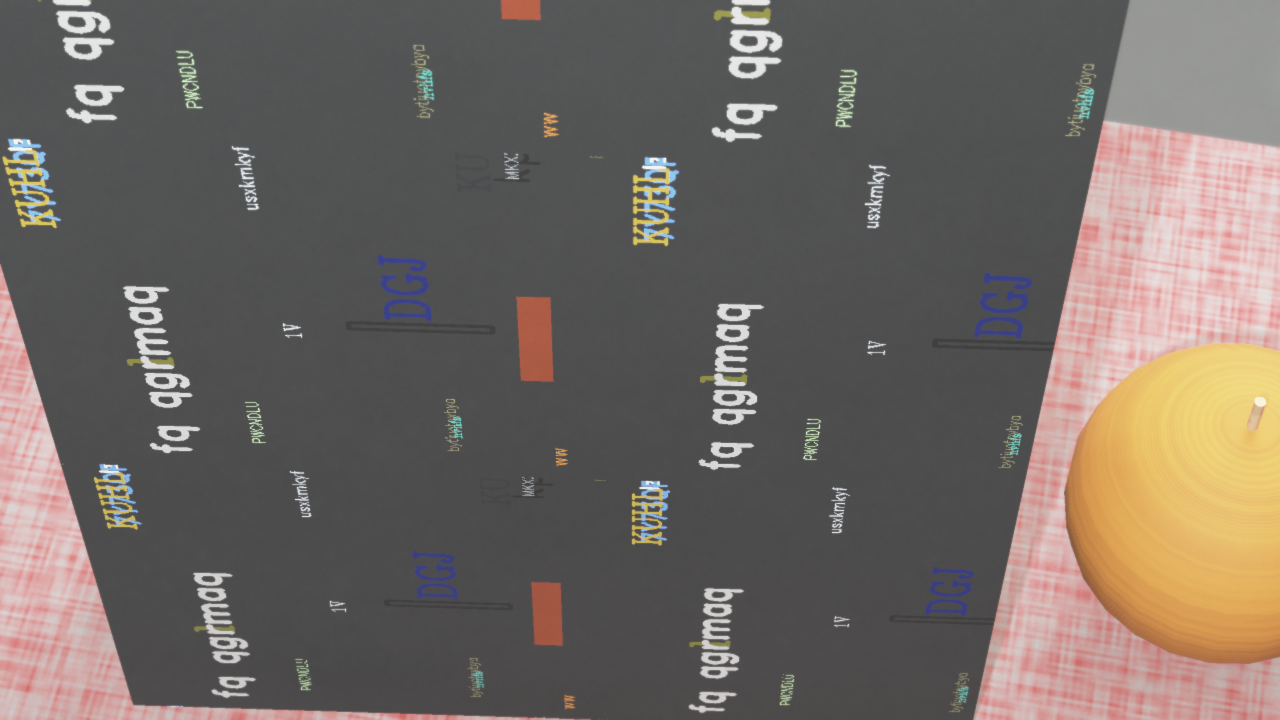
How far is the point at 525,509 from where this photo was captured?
63.6cm

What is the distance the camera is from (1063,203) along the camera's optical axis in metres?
0.539

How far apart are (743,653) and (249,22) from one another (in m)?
0.236

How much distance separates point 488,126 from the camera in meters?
0.525

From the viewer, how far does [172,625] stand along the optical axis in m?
0.684

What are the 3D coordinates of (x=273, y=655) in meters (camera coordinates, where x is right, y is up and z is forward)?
(-0.083, -0.067, 0.695)

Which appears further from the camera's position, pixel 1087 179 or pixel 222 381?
pixel 222 381

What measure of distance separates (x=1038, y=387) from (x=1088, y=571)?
0.126 m

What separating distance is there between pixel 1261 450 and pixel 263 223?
0.245 m

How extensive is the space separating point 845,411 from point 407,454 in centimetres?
8.9

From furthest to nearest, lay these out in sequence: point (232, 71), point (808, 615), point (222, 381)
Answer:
point (808, 615) > point (222, 381) > point (232, 71)

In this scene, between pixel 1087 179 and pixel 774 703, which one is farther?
pixel 774 703

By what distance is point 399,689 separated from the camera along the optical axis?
2.322ft

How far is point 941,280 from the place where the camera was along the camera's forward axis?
0.560m

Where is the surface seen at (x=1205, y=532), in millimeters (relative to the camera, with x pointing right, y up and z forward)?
(124, -38, 677)

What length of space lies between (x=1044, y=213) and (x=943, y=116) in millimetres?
34

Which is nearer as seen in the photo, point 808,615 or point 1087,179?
point 1087,179

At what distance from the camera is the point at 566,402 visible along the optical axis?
1.968 ft

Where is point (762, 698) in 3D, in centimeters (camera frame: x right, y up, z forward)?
(2.8, -7.8, 70.6)

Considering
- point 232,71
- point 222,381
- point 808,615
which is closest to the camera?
point 232,71

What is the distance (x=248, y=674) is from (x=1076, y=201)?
0.255 meters

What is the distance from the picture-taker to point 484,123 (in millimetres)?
525

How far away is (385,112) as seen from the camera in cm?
52.3
